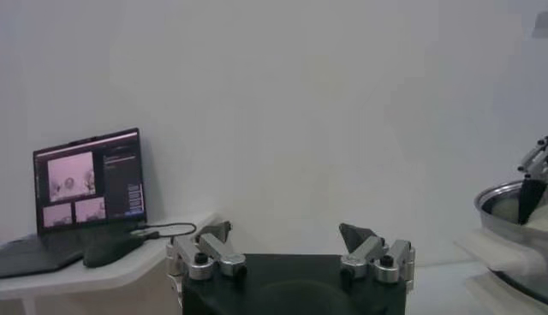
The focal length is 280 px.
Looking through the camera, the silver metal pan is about 27.6 cm away.
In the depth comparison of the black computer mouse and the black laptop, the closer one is the black computer mouse.
